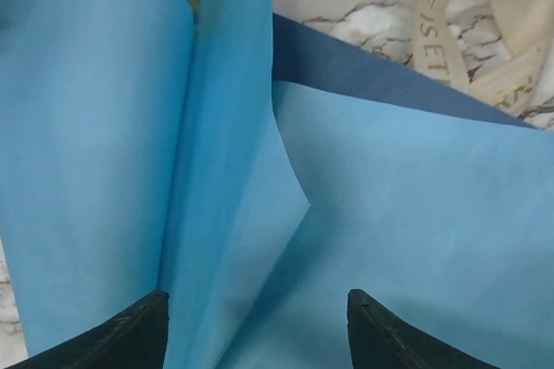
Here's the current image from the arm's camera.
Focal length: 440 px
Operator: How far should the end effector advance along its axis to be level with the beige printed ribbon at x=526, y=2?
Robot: 12.5 centimetres along the approach axis.
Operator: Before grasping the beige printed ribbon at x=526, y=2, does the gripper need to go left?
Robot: No
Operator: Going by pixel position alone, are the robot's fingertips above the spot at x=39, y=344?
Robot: Yes.
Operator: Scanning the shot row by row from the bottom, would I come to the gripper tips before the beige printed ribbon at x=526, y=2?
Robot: Yes.
